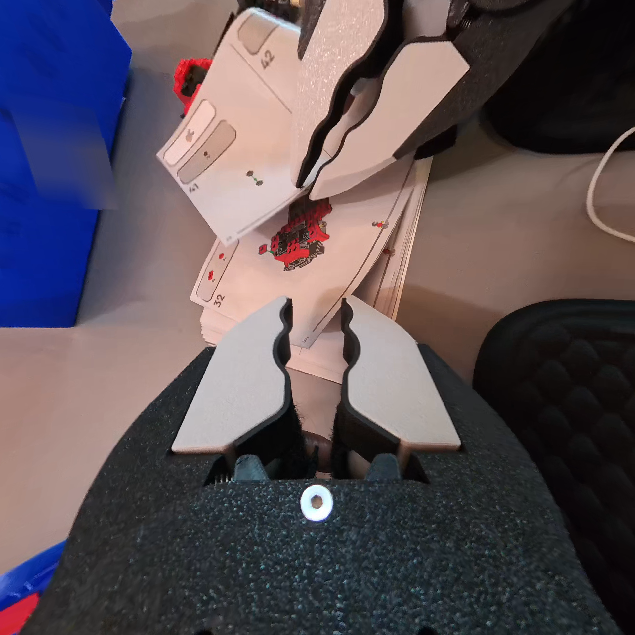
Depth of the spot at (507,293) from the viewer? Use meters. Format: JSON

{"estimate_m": 0.158}

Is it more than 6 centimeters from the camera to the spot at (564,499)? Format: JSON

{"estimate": true}

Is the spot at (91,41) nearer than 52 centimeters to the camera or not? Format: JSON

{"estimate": true}

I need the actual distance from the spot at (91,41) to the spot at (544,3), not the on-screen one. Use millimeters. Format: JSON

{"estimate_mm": 308}

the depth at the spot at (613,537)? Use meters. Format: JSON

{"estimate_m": 0.116}

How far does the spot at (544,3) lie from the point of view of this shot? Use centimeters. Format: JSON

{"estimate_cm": 9.2}

